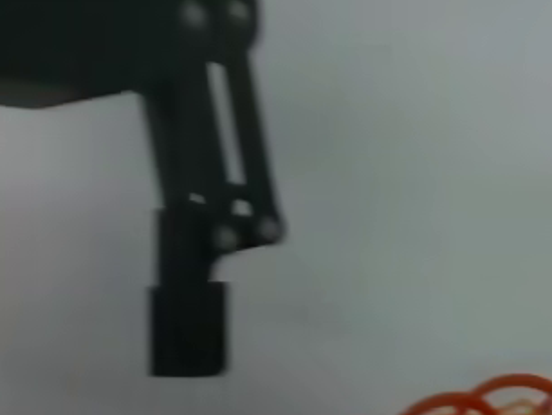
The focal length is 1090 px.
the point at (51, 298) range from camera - 31.7 cm
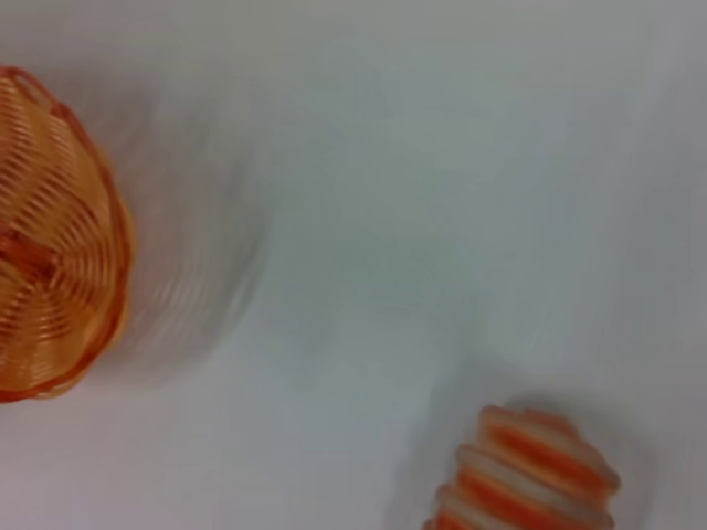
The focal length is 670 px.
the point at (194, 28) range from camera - 32.6 cm
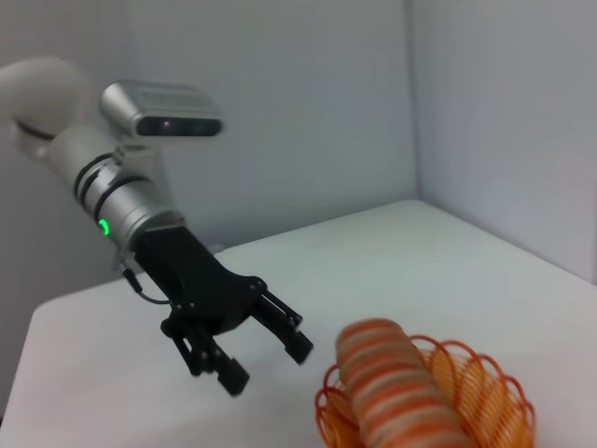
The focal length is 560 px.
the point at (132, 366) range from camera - 59.4 cm
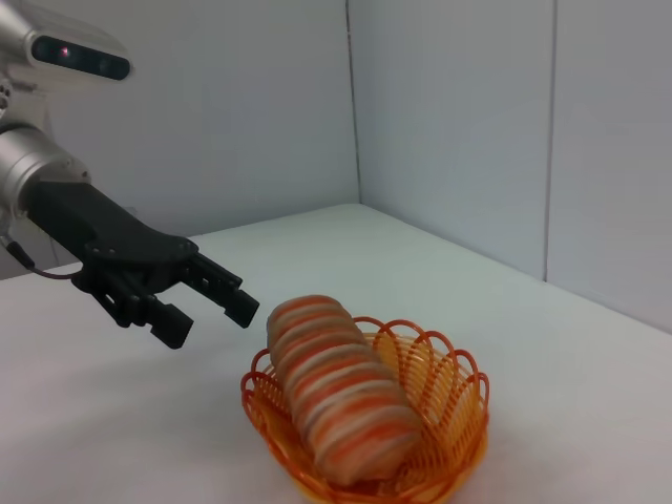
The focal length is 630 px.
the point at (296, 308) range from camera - 41.2 cm
